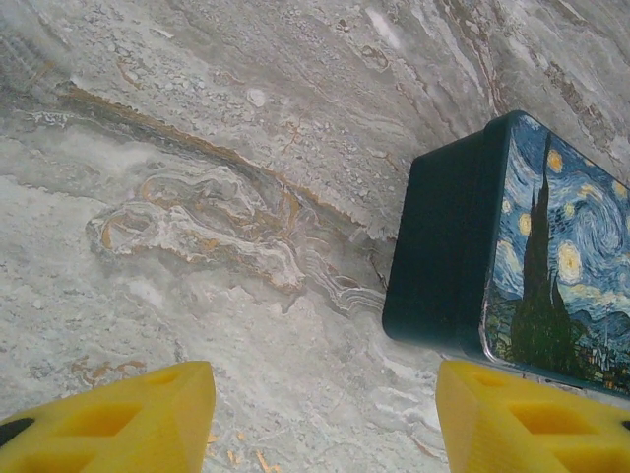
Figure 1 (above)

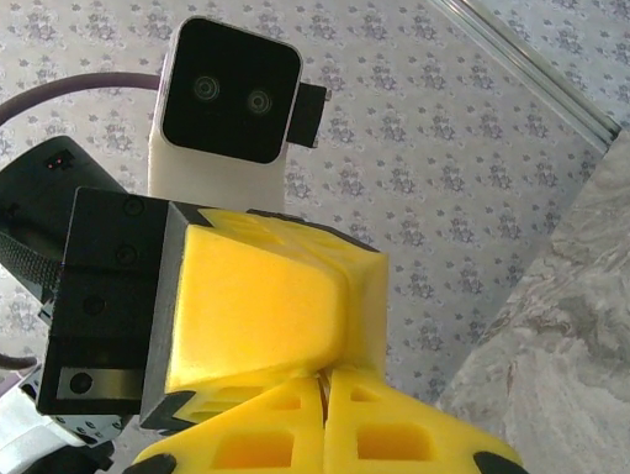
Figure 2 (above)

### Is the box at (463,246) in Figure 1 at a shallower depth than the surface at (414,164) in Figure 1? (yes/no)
Yes

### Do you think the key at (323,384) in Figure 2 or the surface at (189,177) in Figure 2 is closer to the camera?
The key at (323,384) in Figure 2 is nearer.

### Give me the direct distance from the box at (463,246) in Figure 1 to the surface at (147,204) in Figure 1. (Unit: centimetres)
I get 15.3 cm.

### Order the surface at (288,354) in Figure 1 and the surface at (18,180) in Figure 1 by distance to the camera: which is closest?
The surface at (18,180) in Figure 1 is closest.

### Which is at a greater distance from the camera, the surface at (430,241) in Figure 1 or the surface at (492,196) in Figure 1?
I'd go with the surface at (430,241) in Figure 1.

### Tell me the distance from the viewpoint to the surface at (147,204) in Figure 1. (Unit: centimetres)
The camera is 17.7 cm from the surface at (147,204) in Figure 1.

